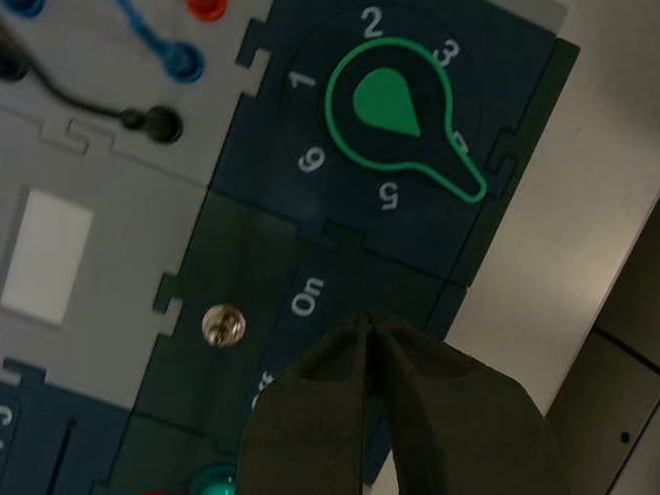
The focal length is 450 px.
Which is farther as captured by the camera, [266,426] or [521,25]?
[521,25]

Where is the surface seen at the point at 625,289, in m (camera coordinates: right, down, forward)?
(0.284, 0.040, 0.420)

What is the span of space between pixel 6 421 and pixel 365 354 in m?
0.17

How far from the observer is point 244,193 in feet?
0.55

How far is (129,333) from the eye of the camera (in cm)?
17.8

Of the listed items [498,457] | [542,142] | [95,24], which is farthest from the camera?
[542,142]

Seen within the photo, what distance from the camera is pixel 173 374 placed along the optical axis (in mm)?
182

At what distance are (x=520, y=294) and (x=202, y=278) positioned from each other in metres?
0.19

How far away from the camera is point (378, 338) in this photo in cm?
12.0

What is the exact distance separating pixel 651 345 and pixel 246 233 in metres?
0.39

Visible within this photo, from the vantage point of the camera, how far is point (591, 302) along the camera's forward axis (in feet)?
0.89

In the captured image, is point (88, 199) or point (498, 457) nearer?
point (498, 457)

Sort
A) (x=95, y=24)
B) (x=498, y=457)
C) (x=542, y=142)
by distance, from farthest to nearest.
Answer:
(x=542, y=142) > (x=95, y=24) > (x=498, y=457)

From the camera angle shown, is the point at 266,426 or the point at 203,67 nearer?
the point at 266,426

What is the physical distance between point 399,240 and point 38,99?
0.14 meters

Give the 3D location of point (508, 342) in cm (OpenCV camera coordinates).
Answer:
(11.1, 5.9, 27.3)

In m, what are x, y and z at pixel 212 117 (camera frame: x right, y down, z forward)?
(-0.042, -0.047, 0.161)

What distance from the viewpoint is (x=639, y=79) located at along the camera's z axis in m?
0.24

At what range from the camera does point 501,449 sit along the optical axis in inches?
2.72

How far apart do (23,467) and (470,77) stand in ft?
0.78

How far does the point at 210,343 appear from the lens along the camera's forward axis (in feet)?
0.59

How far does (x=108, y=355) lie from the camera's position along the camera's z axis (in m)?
0.18
